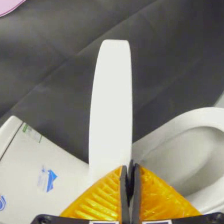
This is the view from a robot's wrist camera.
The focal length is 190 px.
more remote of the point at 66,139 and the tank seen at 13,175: The point at 66,139
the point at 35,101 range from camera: 660mm
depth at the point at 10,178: 330mm
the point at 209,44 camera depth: 741mm
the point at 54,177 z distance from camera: 435mm
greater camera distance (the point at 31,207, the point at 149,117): The point at 149,117
